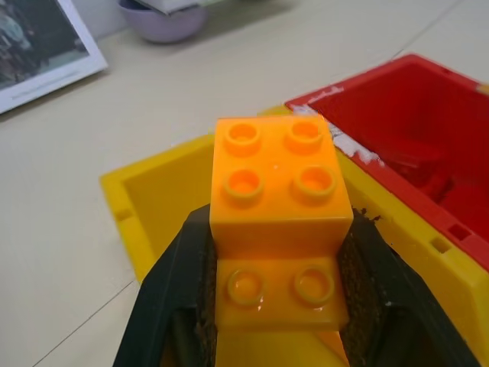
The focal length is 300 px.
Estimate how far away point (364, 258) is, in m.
0.067
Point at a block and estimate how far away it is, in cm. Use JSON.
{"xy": [275, 207], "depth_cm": 7.3}
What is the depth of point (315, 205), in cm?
7.2
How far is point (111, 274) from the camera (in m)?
0.216
